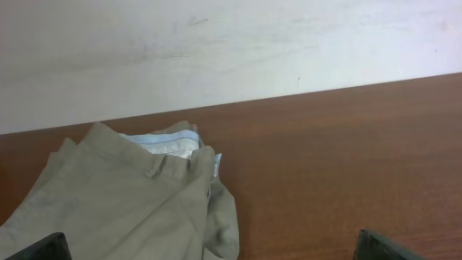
[INFO] the khaki cloth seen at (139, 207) lateral side vs the fingertips: Left
[INFO] fingers to the khaki cloth forward along the tool axis: 193 mm
